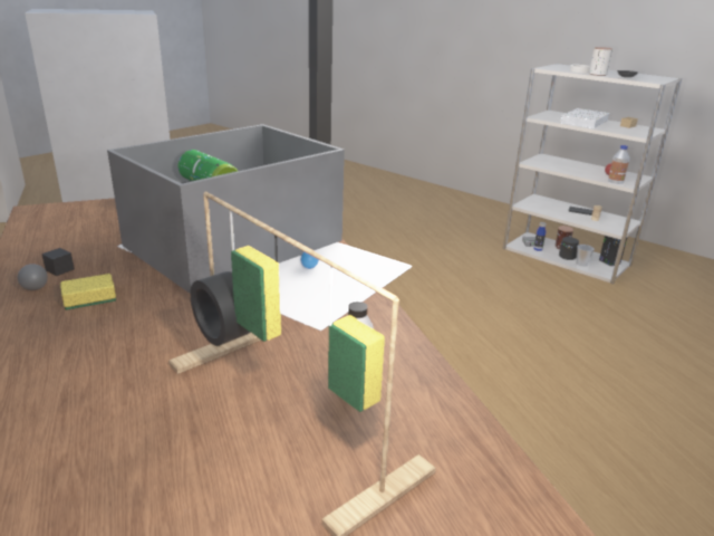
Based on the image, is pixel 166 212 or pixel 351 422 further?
pixel 166 212

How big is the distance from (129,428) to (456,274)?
6.946 feet

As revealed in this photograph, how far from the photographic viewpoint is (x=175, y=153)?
1334mm

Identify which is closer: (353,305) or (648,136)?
(353,305)

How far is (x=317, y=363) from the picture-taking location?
0.955m

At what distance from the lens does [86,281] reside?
110.6 cm

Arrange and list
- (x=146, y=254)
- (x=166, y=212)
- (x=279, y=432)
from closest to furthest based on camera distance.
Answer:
(x=279, y=432) → (x=166, y=212) → (x=146, y=254)

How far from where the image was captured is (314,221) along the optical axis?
1.306 metres

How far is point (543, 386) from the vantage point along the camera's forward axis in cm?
201.4

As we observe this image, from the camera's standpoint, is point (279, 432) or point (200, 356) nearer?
point (279, 432)

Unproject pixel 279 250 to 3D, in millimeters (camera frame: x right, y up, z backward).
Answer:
(-167, 37, -1263)

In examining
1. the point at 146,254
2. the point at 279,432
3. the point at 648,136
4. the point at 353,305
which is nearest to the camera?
the point at 279,432

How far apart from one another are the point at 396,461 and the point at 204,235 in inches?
22.79

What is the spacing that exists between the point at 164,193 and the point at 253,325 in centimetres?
43.6

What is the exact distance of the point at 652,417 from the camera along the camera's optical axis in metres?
1.892

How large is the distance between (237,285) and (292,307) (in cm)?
32.4

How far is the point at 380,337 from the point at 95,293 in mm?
657

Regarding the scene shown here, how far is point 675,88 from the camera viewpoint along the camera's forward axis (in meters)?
2.534

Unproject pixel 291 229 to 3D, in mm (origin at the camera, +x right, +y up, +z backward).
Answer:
(-141, 83, -1267)

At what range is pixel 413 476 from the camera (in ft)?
2.393

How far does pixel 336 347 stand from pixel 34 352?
0.566 m

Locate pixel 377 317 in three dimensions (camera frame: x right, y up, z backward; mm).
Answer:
(38, -92, -1089)

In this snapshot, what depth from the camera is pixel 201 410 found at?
0.843 meters
